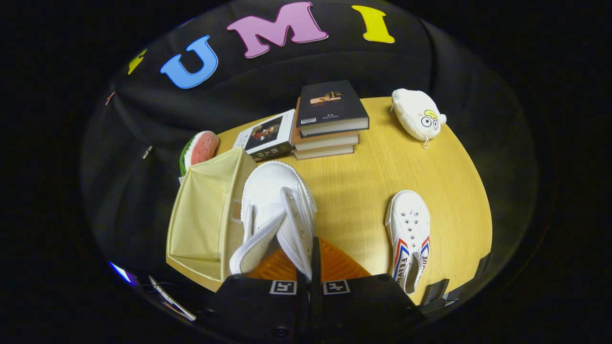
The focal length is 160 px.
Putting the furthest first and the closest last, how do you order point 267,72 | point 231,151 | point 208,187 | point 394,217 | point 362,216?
point 267,72 > point 208,187 > point 362,216 > point 231,151 > point 394,217

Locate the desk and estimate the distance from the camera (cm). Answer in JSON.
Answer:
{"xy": [364, 181], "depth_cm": 36.2}

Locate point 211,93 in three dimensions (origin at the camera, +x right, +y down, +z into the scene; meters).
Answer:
(-0.493, -0.483, 0.555)

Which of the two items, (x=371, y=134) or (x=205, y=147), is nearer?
(x=371, y=134)

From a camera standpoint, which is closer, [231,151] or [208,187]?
[231,151]

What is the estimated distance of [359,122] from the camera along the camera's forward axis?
32.7 centimetres

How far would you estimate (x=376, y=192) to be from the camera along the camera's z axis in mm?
336

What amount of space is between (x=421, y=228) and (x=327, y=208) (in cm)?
21.0

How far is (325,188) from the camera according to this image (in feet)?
1.254

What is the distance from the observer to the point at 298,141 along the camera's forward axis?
379mm

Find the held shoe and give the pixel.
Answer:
[272, 210]

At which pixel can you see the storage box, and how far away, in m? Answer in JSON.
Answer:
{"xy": [201, 224], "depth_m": 0.328}

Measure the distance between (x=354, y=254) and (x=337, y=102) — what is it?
1.386ft

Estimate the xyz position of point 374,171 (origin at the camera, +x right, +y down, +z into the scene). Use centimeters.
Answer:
(16.0, -1.8, 36.9)

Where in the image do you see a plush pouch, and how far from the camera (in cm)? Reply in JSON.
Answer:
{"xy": [418, 117], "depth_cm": 31.6}

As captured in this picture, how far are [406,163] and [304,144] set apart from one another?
274mm

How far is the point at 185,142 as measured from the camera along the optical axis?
0.765m

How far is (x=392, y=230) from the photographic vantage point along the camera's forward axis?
0.243 metres

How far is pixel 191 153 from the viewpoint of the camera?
0.478m

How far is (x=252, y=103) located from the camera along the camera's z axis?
0.662 meters

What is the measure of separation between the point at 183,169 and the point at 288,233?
60.2 centimetres
